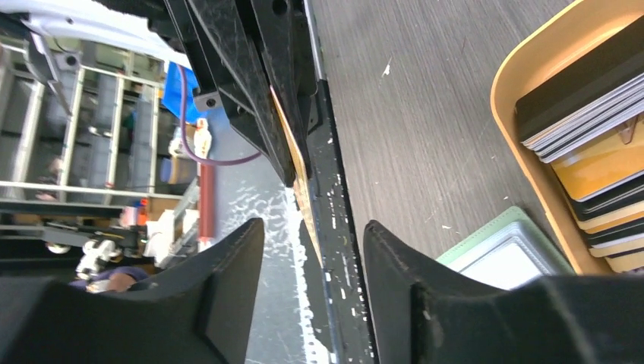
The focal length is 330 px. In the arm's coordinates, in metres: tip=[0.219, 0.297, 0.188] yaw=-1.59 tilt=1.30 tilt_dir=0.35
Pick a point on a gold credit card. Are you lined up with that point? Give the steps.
Gold credit card: at (302, 177)
Where the gripper would land if it went straight down: (483, 241)
Error right in the picture: about -0.004 m
Error up in the picture: about 0.023 m
Picture right, in the arm's axes = (cos(yaw), sin(yaw)) = (cos(-1.59), sin(-1.59)) = (-0.019, -1.000)
Picture up, in the arm's axes = (-sin(yaw), cos(yaw)) = (1.000, -0.019)
Move = error right * picture right + error up * picture up = -0.004 * (-0.019, -1.000) + 0.023 * (1.000, -0.019) = (0.023, 0.004) m
Target = tip + move = (0.219, 0.297) + (0.023, 0.004) = (0.242, 0.301) m
Distance to move = sqrt(0.023^2 + 0.004^2) = 0.023 m
Lined up (within 0.02 m)? 0.023 >= 0.02, so no
